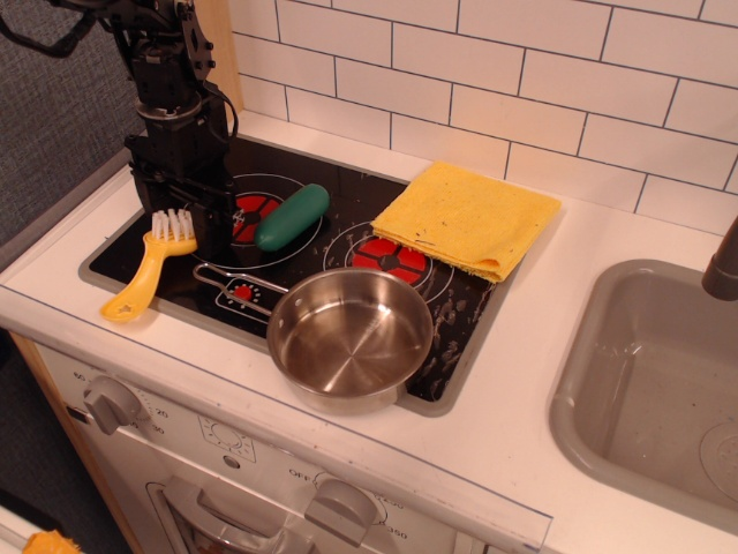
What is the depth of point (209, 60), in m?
0.441
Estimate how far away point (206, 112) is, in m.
0.452
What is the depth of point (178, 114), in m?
0.428
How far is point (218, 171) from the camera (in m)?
0.464
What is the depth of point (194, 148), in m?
0.456
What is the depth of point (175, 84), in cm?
41.9
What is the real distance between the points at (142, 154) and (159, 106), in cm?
5.6
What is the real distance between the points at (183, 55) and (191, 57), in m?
0.011
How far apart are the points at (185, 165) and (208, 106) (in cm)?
4.1
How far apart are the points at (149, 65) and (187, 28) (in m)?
0.034
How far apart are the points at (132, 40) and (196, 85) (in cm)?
4.6
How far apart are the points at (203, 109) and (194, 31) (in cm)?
5.2
